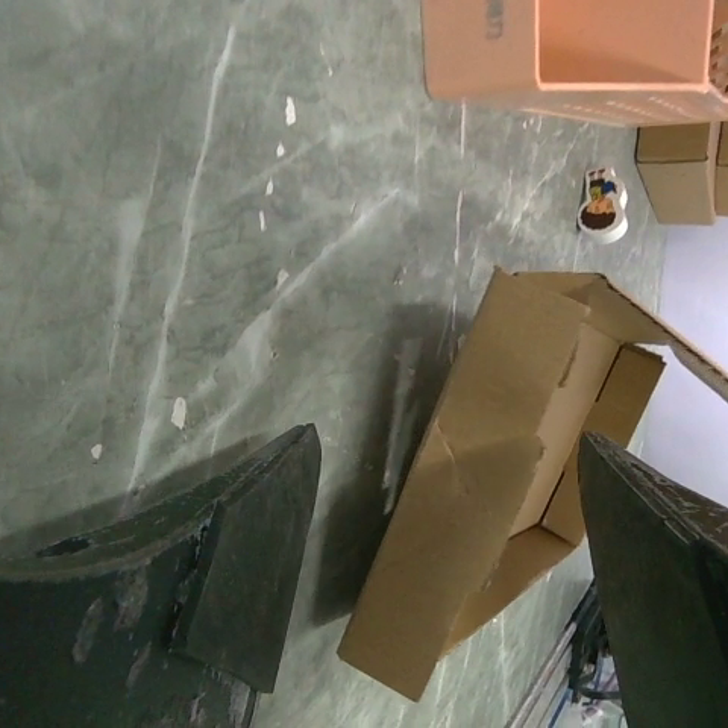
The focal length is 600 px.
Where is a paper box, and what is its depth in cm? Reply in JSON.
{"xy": [675, 155], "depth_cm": 52.7}
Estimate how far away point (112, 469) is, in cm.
12.2
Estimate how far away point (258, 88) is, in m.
0.145
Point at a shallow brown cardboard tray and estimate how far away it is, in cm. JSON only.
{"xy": [548, 370], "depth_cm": 17.0}
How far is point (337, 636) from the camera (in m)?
0.201
